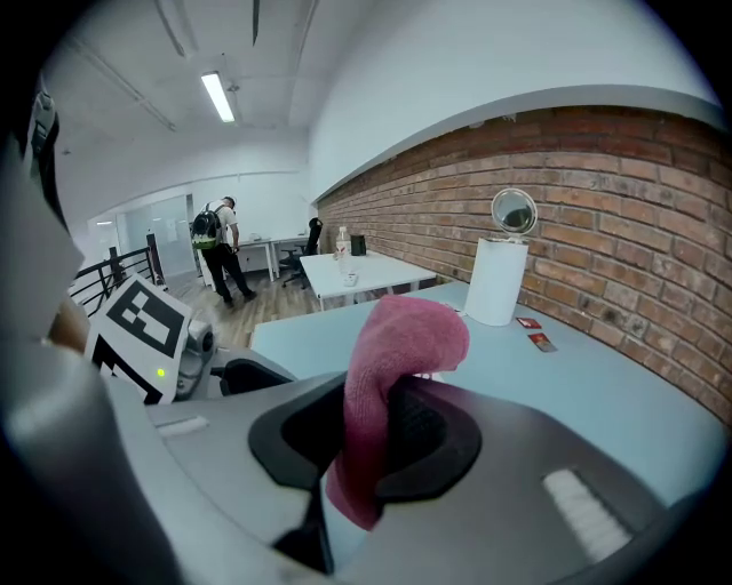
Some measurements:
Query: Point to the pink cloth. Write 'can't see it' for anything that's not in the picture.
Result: x=396, y=359
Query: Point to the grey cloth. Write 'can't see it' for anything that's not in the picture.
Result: can't see it
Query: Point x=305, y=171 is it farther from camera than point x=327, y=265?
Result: Yes
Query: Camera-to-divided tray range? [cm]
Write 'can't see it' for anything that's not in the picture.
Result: can't see it
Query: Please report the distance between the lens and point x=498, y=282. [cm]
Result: 36.0
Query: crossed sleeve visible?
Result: No
